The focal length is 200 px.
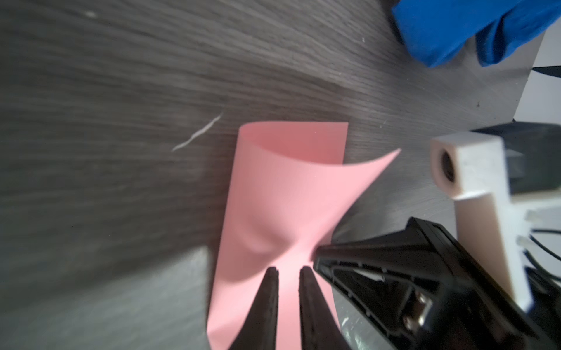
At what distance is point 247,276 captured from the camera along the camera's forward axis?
0.114 meters

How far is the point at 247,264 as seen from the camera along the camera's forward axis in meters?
0.112

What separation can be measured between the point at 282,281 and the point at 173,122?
4.47 inches

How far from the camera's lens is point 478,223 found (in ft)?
0.371

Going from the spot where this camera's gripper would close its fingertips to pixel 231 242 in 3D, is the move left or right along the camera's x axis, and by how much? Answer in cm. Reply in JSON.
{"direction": "left", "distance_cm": 2.8}

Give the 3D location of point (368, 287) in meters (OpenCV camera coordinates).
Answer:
(0.059, 0.081, 0.141)

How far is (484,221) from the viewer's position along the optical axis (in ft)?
0.356

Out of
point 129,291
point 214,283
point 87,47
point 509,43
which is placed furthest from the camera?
point 509,43

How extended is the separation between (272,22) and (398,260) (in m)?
0.142

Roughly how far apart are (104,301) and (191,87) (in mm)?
90

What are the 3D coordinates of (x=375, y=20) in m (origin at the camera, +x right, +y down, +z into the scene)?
(0.056, -0.088, 0.124)

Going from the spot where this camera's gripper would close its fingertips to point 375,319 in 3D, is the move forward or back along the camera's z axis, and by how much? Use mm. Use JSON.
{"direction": "forward", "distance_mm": 41}

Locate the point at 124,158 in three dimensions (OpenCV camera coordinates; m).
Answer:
(-0.060, -0.003, 0.072)

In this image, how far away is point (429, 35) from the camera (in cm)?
11.3

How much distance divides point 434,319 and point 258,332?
0.376 feet

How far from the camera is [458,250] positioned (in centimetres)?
12.1

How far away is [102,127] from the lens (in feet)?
0.218

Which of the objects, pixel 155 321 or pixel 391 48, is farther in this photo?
pixel 391 48

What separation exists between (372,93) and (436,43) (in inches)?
1.61

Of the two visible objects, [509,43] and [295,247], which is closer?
[295,247]

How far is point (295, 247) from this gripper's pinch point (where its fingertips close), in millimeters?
38

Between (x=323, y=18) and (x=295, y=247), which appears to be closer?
(x=323, y=18)

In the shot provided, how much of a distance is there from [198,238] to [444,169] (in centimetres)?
14.1

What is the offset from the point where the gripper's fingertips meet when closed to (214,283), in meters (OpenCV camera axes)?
(-0.039, 0.009, 0.014)

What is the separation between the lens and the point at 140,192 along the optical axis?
7.8 centimetres

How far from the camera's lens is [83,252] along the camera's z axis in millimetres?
73

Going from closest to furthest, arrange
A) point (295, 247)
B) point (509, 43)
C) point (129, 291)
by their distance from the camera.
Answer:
point (129, 291)
point (295, 247)
point (509, 43)
